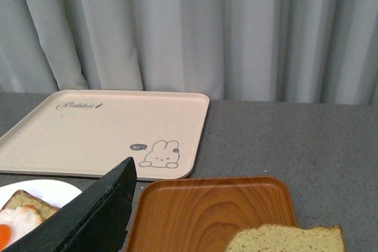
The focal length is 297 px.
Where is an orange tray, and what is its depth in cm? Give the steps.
Location: (201, 214)
Edges: (131, 227), (296, 222)
Span in the image = √((296 − 131)² + (227 − 222)²) = 165 px
Physical span ≈ 22.3 cm
Distance = focal length × physical span ÷ span in the image = 297 × 22.3 ÷ 165 = 40.1 cm
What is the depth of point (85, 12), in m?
0.582
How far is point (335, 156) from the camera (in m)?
0.520
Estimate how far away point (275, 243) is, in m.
0.352
